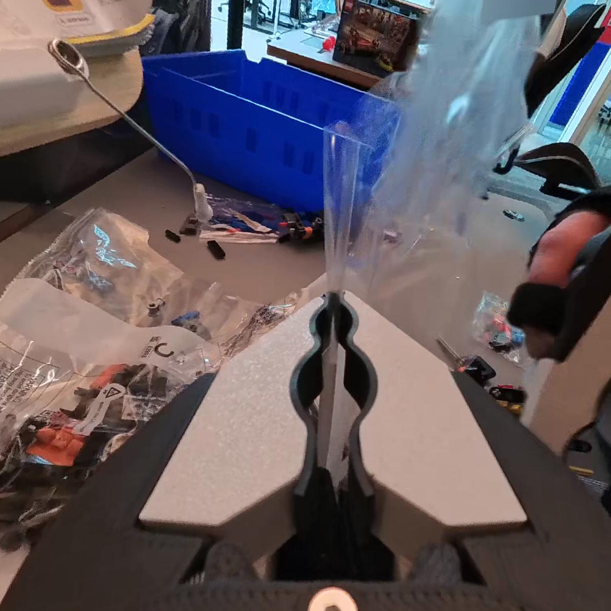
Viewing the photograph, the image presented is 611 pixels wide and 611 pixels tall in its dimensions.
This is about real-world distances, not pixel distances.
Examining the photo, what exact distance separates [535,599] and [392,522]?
23 millimetres

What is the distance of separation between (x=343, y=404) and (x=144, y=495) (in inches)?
3.13

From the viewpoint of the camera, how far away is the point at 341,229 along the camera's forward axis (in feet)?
0.44

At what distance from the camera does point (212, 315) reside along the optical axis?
1.050 feet

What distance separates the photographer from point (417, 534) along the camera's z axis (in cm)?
6.1

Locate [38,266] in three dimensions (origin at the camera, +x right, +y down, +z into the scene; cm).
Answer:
(-17.2, -2.3, 28.1)

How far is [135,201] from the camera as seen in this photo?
0.44 meters

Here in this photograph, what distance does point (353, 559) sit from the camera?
7.75 inches

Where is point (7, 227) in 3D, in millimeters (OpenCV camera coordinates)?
(-248, -63, 368)

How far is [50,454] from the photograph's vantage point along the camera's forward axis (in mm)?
204

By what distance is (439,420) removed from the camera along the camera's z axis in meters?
0.08

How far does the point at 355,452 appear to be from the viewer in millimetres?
73

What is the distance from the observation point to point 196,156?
0.50m

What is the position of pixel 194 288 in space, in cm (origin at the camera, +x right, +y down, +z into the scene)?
(-8.7, -1.2, 33.6)
